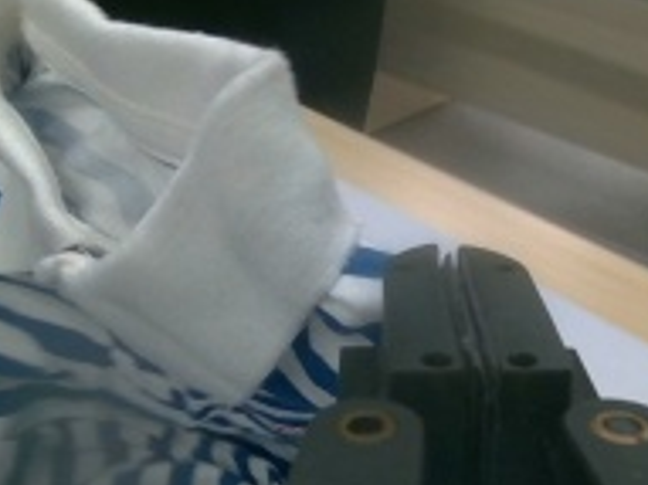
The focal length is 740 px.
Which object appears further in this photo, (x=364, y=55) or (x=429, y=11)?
(x=429, y=11)

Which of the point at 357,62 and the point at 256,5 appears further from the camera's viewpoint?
the point at 357,62

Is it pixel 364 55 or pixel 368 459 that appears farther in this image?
pixel 364 55

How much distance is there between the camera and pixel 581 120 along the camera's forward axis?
1.49m

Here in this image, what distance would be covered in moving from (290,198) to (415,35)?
1668 millimetres

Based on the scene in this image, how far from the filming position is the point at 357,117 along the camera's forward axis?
4.986 ft

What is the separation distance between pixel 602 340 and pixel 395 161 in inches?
10.36

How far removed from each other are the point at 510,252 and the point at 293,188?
0.41 meters

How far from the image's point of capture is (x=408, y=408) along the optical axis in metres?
0.07

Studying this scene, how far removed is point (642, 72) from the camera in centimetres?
137.0

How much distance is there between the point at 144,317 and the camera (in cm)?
11.8

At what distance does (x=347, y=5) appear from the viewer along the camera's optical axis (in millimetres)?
1360

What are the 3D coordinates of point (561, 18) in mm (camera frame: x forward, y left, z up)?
(1452, -478, 449)

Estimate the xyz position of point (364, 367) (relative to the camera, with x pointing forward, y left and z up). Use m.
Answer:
(0.088, -0.005, -0.015)

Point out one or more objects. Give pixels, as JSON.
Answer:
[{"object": "collar", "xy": [174, 195]}]

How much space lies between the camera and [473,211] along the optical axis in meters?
0.55

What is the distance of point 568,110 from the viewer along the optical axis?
1.51 m
